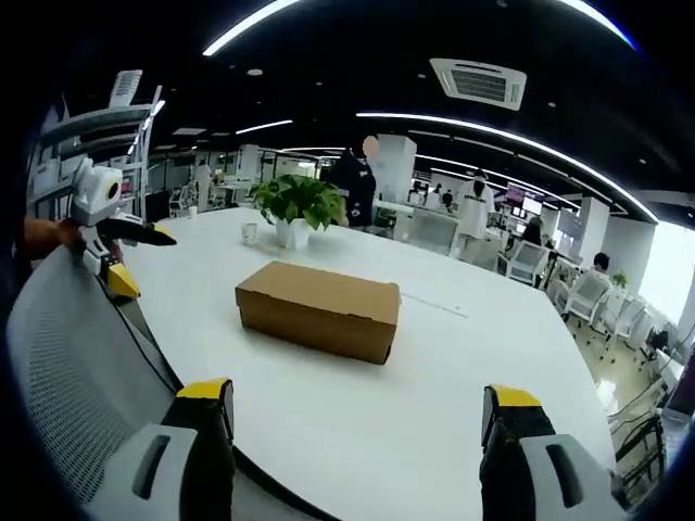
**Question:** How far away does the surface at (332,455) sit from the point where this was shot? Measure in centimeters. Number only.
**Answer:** 21.9

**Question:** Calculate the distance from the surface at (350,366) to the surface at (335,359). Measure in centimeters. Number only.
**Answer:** 3.0

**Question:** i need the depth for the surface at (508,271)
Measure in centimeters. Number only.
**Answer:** 238.2

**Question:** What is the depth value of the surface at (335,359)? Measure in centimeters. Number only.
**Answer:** 38.5

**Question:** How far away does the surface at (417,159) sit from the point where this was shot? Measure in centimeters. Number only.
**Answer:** 558.0

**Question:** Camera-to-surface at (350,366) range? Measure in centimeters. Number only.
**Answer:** 37.4

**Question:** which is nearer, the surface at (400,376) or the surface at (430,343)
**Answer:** surface at (400,376)

